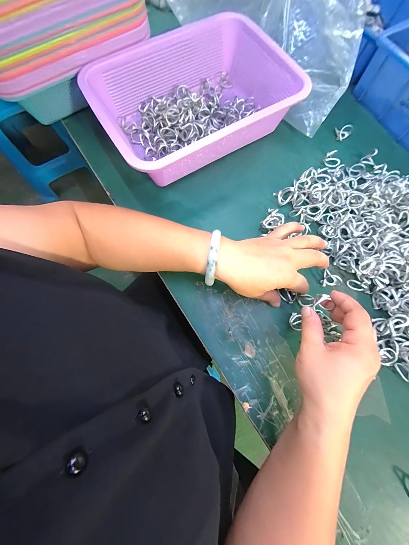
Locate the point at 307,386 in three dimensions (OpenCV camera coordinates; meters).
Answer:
(0.098, 0.108, 0.198)

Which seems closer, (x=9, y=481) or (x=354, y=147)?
(x=9, y=481)

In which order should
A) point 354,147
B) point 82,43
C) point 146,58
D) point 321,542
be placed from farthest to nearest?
point 354,147, point 146,58, point 82,43, point 321,542

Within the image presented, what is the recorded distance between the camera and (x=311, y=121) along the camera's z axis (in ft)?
1.18

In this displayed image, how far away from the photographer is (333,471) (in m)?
0.18

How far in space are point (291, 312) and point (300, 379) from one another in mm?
109

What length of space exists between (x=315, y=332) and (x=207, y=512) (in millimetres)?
176

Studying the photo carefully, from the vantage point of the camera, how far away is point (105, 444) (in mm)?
131

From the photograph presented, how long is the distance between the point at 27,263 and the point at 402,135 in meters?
0.59

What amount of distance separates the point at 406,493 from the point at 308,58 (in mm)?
621

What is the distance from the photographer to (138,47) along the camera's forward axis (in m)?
0.33

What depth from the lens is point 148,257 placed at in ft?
0.83

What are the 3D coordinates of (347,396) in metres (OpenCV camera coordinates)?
(0.122, 0.106, 0.178)

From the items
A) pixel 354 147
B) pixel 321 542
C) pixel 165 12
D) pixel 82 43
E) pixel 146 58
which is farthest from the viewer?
pixel 165 12

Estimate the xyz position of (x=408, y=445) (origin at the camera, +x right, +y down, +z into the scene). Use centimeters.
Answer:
(25.2, 21.4, 25.8)

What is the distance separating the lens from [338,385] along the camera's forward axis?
18.1cm

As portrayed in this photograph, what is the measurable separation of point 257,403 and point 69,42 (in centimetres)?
55.3

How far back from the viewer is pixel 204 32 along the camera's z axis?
1.143 feet

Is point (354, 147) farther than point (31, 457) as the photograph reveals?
Yes

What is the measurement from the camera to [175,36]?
33.6cm

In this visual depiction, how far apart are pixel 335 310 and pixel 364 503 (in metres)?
0.22

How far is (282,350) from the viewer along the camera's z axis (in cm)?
28.6

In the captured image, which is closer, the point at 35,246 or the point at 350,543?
the point at 35,246
